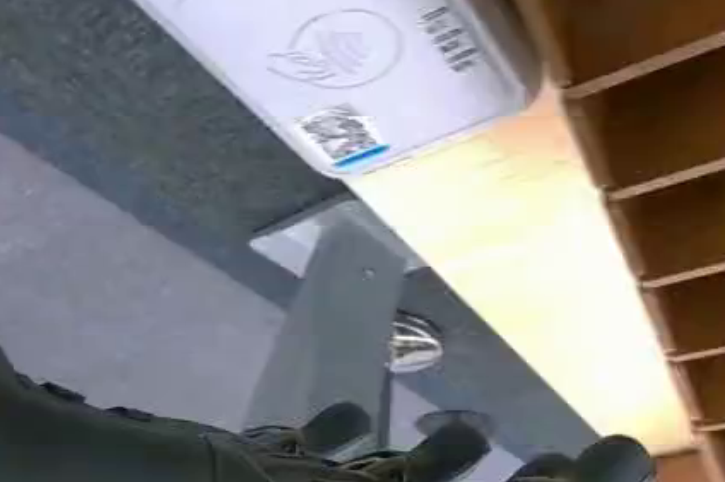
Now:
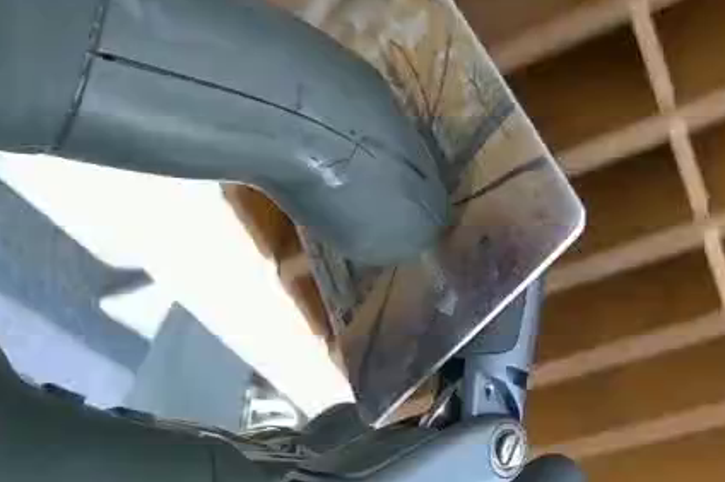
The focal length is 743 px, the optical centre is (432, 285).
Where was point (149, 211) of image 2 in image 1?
[376, 111]
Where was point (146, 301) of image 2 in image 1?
[293, 238]
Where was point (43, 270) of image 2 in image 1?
[198, 212]
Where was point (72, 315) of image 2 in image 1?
[226, 254]
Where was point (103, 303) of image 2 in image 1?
[254, 242]
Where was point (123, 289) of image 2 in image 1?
[272, 228]
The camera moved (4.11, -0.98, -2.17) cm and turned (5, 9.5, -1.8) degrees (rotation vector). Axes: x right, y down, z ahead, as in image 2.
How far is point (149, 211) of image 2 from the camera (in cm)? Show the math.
Match in image 1: (376, 111)
Lens distortion: small
Without the rotation = (376, 111) rotated by (-5, -9.5, 1.8) degrees = (256, 171)
Parallax in x = 256 - 149 = 107 px
Pixels from centre = 256 - 432 = -176 px
Depth = (focal length * move right - pixels from centre * move ahead) / parallax = (743 * 4.11 - (-176) * (-2.17)) / 107 = (3053.73 - 381.92) / 107 = 2671.81 / 107 = 25.0 cm
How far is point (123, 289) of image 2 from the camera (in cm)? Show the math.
Match in image 1: (272, 228)
Lens distortion: small
Without the rotation = (272, 228) rotated by (-5, -9.5, 1.8) degrees = (139, 285)
Parallax in x = 139 - 123 = 16 px
Pixels from centre = 139 - 432 = -293 px
Depth = (focal length * move right - pixels from centre * move ahead) / parallax = (743 * 4.11 - (-293) * (-2.17)) / 16 = (3053.73 - 635.81) / 16 = 2417.92 / 16 = 151.1 cm
